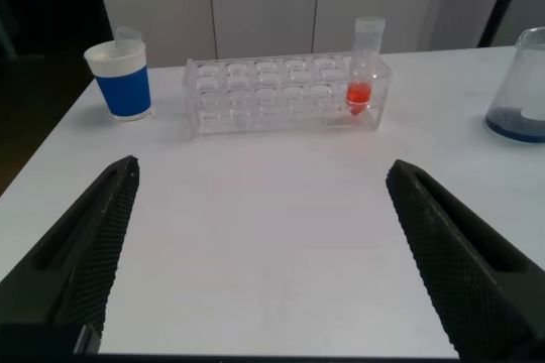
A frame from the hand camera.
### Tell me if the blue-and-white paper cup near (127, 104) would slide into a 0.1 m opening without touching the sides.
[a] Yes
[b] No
[a]

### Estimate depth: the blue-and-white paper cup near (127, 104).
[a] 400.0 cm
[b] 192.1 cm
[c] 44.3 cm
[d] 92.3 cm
[c]

